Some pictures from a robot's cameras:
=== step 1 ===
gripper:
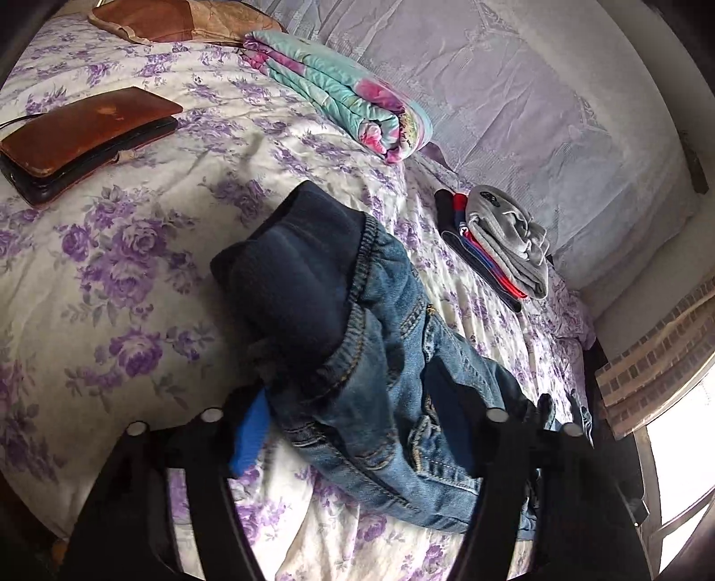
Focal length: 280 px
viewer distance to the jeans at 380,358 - 11.0 centimeters
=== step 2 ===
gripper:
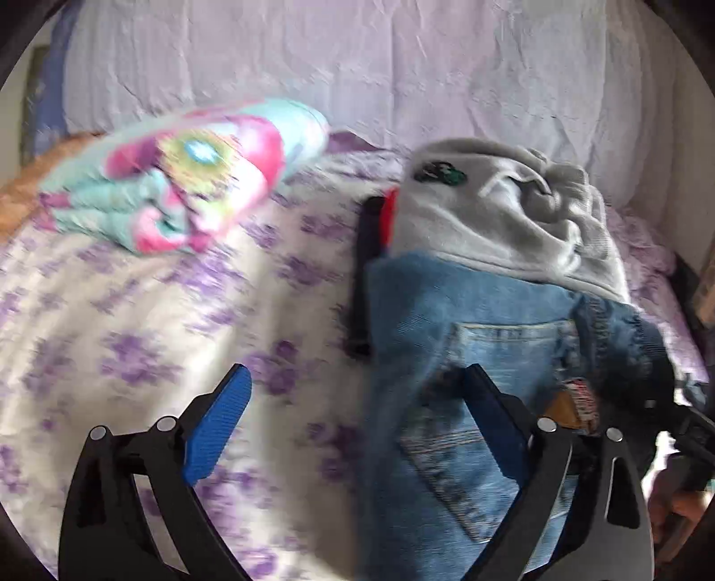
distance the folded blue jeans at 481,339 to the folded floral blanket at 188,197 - 24.2 centimeters
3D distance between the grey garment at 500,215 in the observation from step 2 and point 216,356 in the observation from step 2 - 21.7 centimeters
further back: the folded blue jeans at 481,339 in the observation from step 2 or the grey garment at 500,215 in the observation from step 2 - the grey garment
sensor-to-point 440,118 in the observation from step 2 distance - 46.3 centimeters
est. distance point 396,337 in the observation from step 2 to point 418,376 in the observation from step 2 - 2.2 centimeters
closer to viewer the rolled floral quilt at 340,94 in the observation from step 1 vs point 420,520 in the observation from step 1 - point 420,520 in the observation from step 1
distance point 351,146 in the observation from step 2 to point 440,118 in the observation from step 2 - 20.4 centimeters
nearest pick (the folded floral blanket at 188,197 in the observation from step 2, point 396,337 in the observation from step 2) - point 396,337 in the observation from step 2
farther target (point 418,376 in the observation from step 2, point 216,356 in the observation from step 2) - point 216,356 in the observation from step 2
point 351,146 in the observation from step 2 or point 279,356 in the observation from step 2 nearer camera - point 279,356 in the observation from step 2
